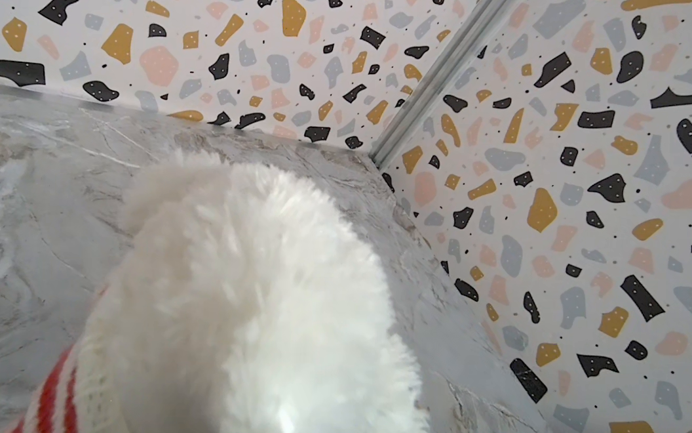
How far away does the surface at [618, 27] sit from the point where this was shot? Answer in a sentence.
In this image, the depth of the surface at [618, 27] is roughly 0.704 m.
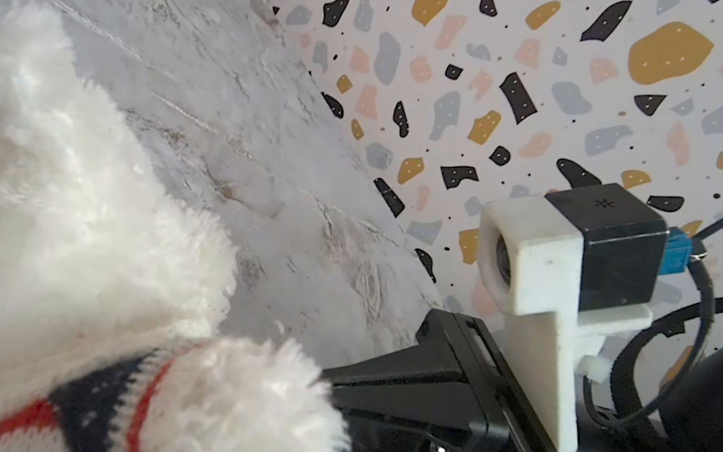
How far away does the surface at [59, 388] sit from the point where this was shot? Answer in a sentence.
In this image, the depth of the surface at [59, 388] is roughly 0.099 m.
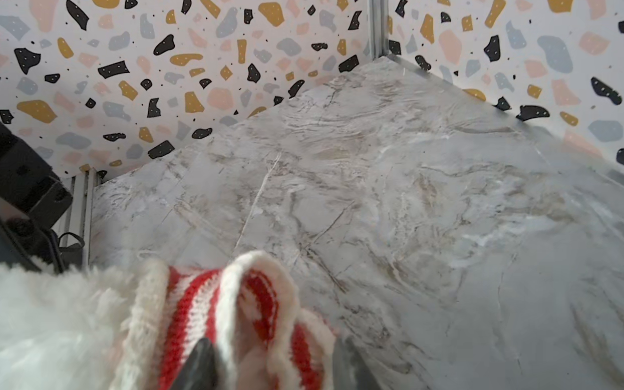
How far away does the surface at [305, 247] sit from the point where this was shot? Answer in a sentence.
In this image, the depth of the surface at [305, 247] is roughly 0.480 m.
